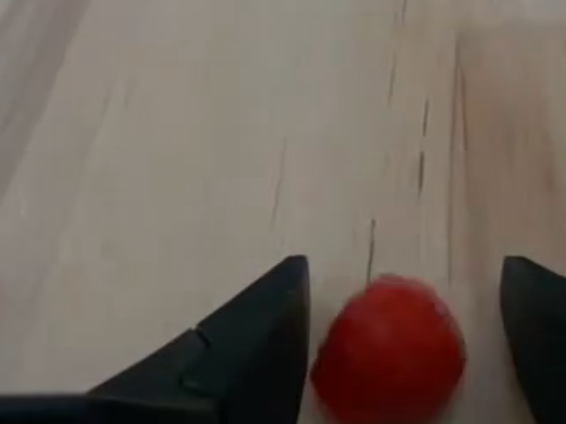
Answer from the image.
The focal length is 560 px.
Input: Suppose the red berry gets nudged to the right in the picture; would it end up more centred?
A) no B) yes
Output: A)
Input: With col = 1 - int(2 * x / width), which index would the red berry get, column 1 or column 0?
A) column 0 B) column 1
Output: A)
